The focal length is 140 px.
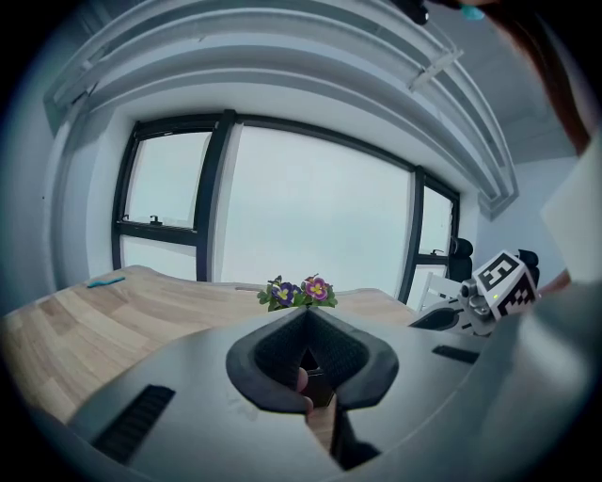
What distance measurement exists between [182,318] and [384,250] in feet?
4.306

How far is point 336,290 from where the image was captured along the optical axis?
105.4 centimetres

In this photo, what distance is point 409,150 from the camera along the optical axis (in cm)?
86.1

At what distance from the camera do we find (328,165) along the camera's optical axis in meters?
0.957

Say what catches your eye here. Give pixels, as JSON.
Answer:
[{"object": "holder", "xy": [318, 384]}]

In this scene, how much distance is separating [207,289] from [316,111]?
1.128 m

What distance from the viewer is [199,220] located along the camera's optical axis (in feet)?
2.426

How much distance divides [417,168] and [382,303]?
4.251 feet

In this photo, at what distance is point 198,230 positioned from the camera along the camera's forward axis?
0.742 m

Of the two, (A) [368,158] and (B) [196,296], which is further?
(A) [368,158]

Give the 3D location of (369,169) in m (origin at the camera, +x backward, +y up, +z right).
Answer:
(-1.019, 0.559, 0.531)

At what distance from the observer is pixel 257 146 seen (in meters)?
0.854

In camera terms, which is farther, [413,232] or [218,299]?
[413,232]

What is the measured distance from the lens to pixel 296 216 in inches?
37.35

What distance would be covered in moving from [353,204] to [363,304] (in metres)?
0.725

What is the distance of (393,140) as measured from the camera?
32.23 inches

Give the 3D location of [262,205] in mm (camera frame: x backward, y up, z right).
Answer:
(-904, 221, -269)

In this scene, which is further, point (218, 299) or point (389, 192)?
point (389, 192)
